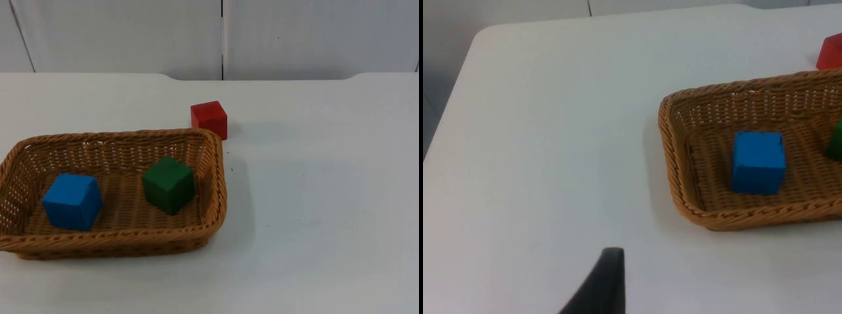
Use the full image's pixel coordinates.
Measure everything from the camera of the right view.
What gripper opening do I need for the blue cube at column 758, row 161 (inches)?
around 2 in
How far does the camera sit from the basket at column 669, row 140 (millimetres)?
around 448 mm
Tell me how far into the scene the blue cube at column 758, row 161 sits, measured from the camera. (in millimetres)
around 421 mm
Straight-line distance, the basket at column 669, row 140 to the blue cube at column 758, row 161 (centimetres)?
around 10 cm
